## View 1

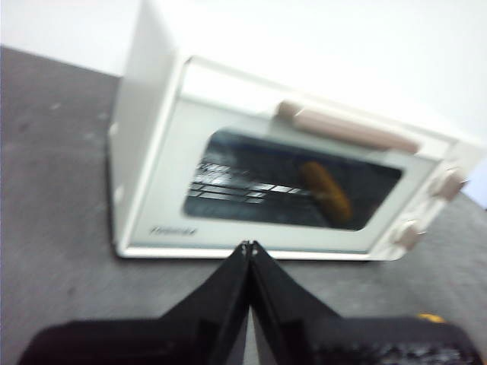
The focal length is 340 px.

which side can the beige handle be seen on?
right
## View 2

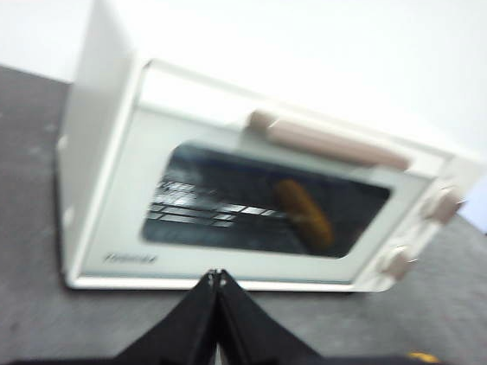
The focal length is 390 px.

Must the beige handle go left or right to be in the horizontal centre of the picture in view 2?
left
